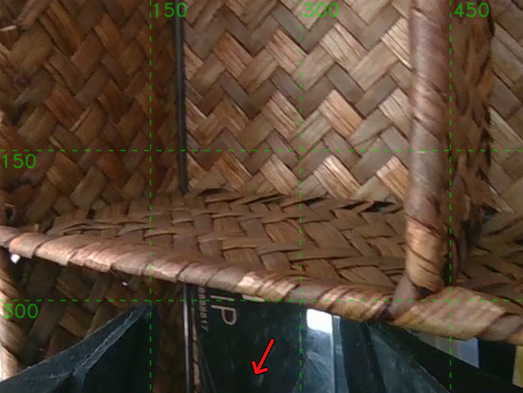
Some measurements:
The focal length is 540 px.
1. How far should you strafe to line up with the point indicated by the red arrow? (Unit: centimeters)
Probably 0.2 cm right.
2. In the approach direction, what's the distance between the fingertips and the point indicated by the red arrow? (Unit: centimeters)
1.1 cm.
